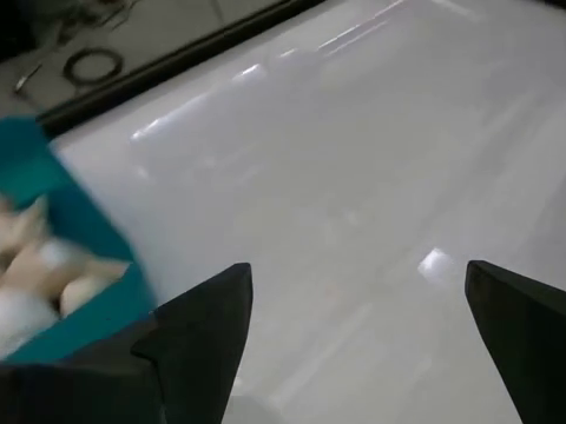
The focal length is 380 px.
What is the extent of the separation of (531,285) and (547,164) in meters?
0.322

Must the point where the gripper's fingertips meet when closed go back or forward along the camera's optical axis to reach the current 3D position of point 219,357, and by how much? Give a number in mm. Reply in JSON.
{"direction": "back", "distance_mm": 21}

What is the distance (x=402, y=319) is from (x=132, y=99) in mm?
351

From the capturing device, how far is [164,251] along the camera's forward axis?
30.2 cm

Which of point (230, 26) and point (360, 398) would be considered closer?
point (360, 398)

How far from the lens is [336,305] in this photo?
26.5 cm

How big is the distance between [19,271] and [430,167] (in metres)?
0.321

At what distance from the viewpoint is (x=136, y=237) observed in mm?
312

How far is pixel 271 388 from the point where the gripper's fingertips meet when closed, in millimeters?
158

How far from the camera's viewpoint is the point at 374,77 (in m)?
0.425

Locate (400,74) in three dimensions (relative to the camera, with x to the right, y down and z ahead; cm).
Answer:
(13.4, -15.7, 42.5)

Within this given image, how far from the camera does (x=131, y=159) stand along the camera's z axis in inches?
14.42

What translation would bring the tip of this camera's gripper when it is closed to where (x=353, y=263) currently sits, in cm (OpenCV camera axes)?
(3.2, 1.8, 17.6)

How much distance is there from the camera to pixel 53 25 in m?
2.305

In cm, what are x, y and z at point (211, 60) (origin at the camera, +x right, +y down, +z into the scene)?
(-8.2, -17.8, 45.9)

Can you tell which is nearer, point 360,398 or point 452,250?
point 360,398

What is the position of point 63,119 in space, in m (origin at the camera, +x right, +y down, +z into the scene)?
(-0.211, -0.090, 0.391)

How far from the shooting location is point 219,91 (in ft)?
1.388

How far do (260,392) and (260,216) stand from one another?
0.135m

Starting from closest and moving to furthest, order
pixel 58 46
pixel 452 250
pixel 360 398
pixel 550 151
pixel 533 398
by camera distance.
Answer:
pixel 533 398 → pixel 360 398 → pixel 452 250 → pixel 550 151 → pixel 58 46

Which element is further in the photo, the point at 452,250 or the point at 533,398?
the point at 452,250

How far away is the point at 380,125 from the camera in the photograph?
376 mm

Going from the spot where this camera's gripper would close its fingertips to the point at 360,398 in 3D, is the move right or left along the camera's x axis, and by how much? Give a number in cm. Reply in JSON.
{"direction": "right", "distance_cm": 2.6}

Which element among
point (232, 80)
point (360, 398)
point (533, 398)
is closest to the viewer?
point (533, 398)

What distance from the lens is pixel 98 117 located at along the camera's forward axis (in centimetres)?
40.7

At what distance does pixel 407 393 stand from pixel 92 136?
35.9 cm

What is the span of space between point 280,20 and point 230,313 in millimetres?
494
